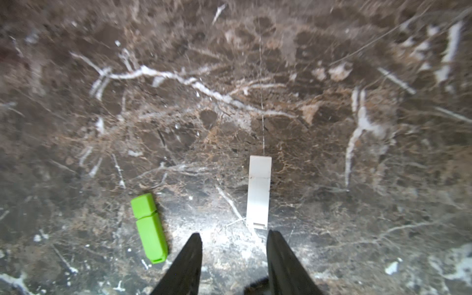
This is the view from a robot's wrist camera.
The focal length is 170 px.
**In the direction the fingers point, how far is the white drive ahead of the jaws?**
about 43 millimeters

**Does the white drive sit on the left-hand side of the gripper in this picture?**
no

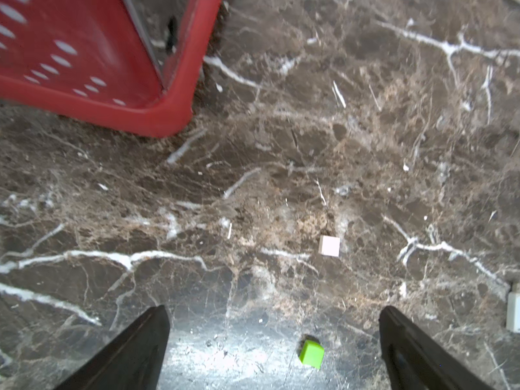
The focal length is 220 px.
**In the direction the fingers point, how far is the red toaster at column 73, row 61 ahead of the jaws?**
about 48 millimeters

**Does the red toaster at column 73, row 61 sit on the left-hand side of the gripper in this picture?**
yes

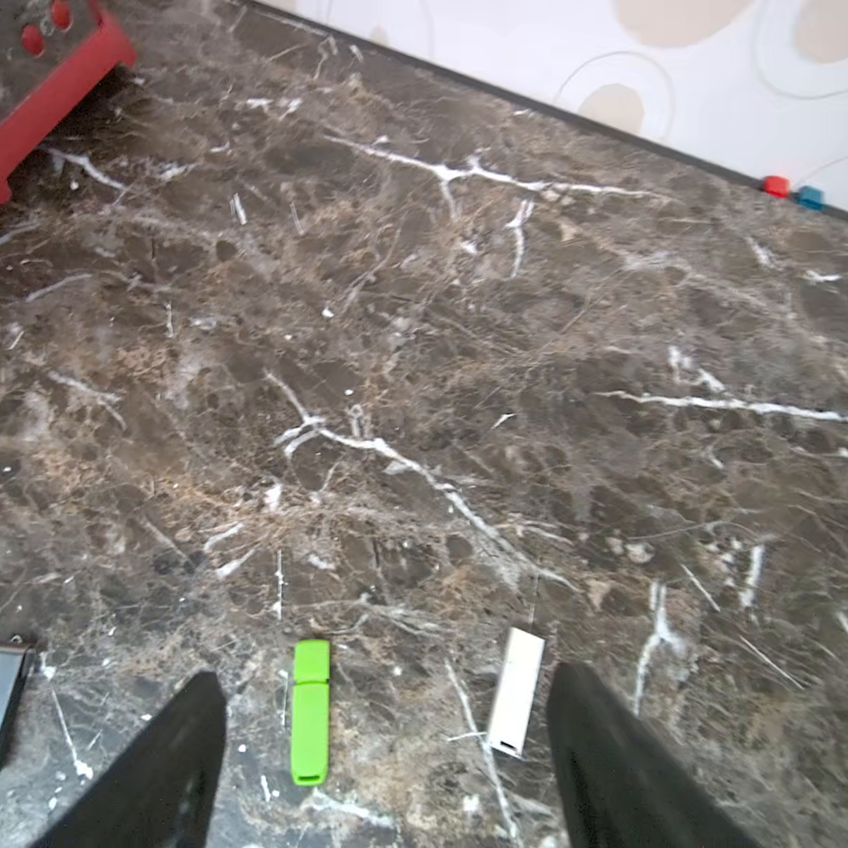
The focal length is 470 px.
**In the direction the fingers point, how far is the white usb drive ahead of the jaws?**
about 105 millimeters

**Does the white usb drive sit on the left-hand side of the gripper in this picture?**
no

